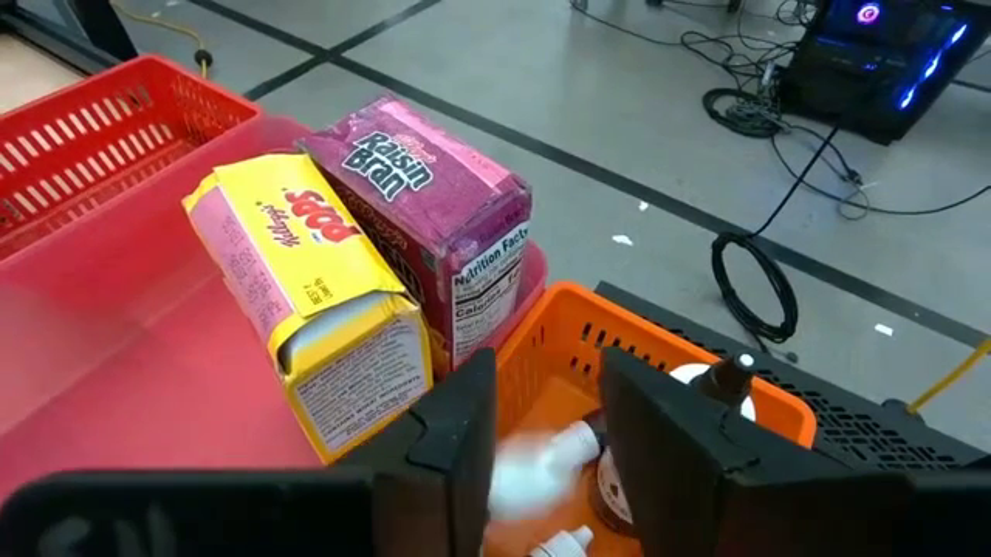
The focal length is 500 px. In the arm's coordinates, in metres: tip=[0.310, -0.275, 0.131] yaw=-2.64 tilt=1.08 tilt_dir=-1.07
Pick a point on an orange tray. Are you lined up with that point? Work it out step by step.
Orange tray: pixel (579, 330)
Spot straight below the gripper: (522, 530)
Offset right in the image ≈ 0.027 m
Offset up in the image ≈ 0.073 m
Image right, in the arm's axes = (cos(yaw), sin(yaw)) = (cos(-2.64), sin(-2.64)) = (-0.877, -0.481)
Image up, in the arm's axes = (-sin(yaw), cos(yaw)) = (0.481, -0.877)
Move = offset right × image right + offset up × image up = 0.027 × (-0.877, -0.481) + 0.073 × (0.481, -0.877) = (0.011, -0.077) m
Target = tip + move = (0.310, -0.275) + (0.011, -0.077) = (0.321, -0.352) m
Length of the move = √(0.011² + (-0.077)²) = 0.078 m
Lined up (within 0.02 m)? 0.078 ≥ 0.02, so no
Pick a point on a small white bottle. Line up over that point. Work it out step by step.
Small white bottle: pixel (533, 463)
Spot straight below the gripper: (522, 530)
Offset right in the image ≈ 0.005 m
Offset up in the image ≈ 0.024 m
Image right, in the arm's axes = (cos(yaw), sin(yaw)) = (cos(-2.64), sin(-2.64)) = (-0.877, -0.481)
Image up, in the arm's axes = (-sin(yaw), cos(yaw)) = (0.481, -0.877)
Move = offset right × image right + offset up × image up = 0.005 × (-0.877, -0.481) + 0.024 × (0.481, -0.877) = (0.007, -0.023) m
Target = tip + move = (0.310, -0.275) + (0.007, -0.023) = (0.317, -0.298) m
Length of the move = √(0.007² + (-0.023)²) = 0.024 m
Lined up already (within 0.02 m)? 0.024 ≥ 0.02, so no
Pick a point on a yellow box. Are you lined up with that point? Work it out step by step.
Yellow box: pixel (318, 294)
Spot straight below the gripper: (522, 530)
Offset right in the image ≈ -0.054 m
Offset up in the image ≈ 0.017 m
Image right, in the arm's axes = (cos(yaw), sin(yaw)) = (cos(-2.64), sin(-2.64)) = (-0.877, -0.481)
Image up, in the arm's axes = (-sin(yaw), cos(yaw)) = (0.481, -0.877)
Move = offset right × image right + offset up × image up = -0.054 × (-0.877, -0.481) + 0.017 × (0.481, -0.877) = (0.056, 0.011) m
Target = tip + move = (0.310, -0.275) + (0.056, 0.011) = (0.366, -0.264) m
Length of the move = √(0.056² + 0.011²) = 0.057 m
Lined up (within 0.02 m)? 0.057 ≥ 0.02, so no
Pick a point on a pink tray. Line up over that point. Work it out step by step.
Pink tray: pixel (107, 341)
Spot straight below the gripper: (522, 530)
Offset right in the image ≈ -0.208 m
Offset up in the image ≈ 0.083 m
Image right, in the arm's axes = (cos(yaw), sin(yaw)) = (cos(-2.64), sin(-2.64)) = (-0.877, -0.481)
Image up, in the arm's axes = (-sin(yaw), cos(yaw)) = (0.481, -0.877)
Move = offset right × image right + offset up × image up = -0.208 × (-0.877, -0.481) + 0.083 × (0.481, -0.877) = (0.222, 0.027) m
Target = tip + move = (0.310, -0.275) + (0.222, 0.027) = (0.532, -0.248) m
Length of the move = √(0.222² + 0.027²) = 0.224 m
Lined up already (within 0.02 m)? 0.224 ≥ 0.02, so no
